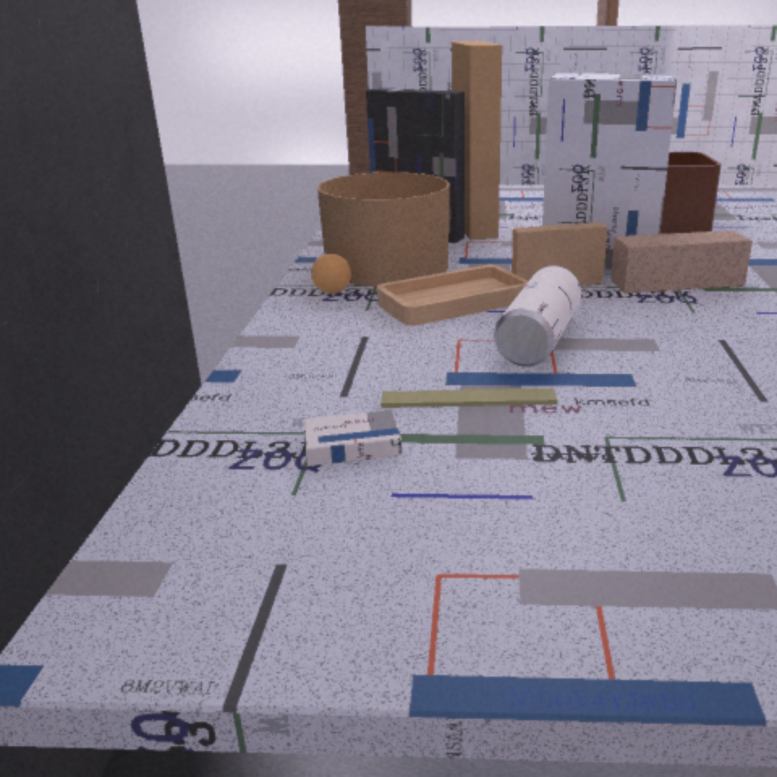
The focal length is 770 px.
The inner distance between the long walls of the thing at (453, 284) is 7 cm.
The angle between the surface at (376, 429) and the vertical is 90°.
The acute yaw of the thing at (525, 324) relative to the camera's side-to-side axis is 67°.
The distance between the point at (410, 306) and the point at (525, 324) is 15 cm.
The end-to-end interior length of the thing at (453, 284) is 13 cm.
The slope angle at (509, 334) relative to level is 90°.
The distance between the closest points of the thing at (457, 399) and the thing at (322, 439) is 3 cm.
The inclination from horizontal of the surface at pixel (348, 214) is 89°.
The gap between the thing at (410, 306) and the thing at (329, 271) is 4 cm.
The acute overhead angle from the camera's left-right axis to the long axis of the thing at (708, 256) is 5°.
